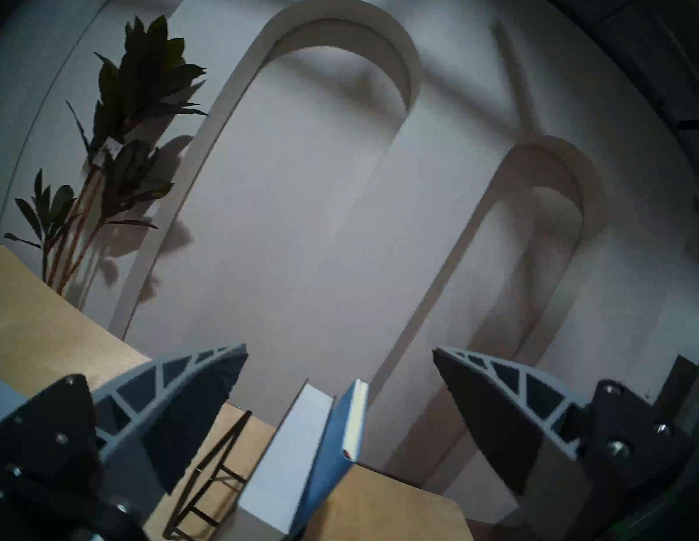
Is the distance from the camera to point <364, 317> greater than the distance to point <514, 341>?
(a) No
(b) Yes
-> (a)
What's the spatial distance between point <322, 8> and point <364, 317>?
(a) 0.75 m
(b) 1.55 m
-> (b)
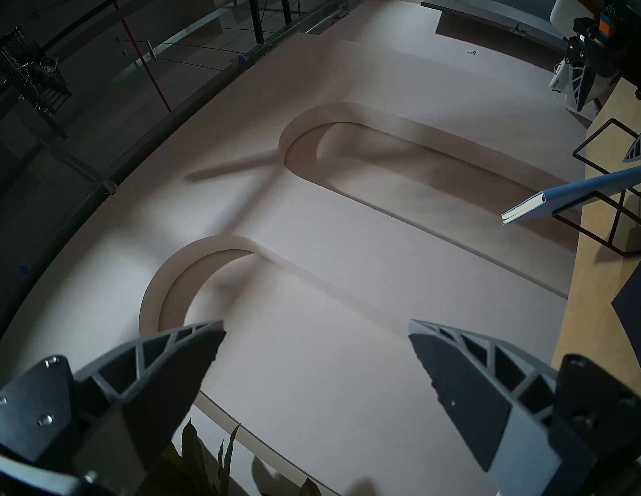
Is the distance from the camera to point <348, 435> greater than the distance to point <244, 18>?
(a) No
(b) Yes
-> (a)
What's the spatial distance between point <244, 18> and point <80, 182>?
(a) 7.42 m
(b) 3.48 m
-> (b)
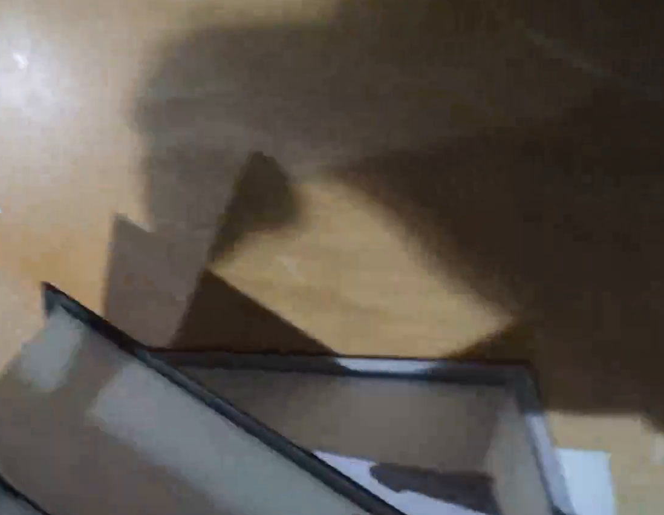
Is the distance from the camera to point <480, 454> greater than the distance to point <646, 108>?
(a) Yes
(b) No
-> (a)
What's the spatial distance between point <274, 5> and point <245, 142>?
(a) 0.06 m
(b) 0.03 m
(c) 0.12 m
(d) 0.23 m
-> (b)
